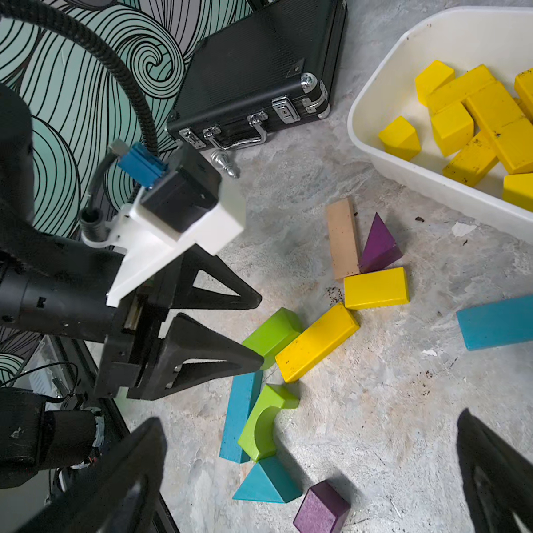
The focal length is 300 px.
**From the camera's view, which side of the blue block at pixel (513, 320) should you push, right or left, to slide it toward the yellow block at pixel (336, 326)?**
Right

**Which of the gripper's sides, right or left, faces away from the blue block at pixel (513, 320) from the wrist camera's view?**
Left

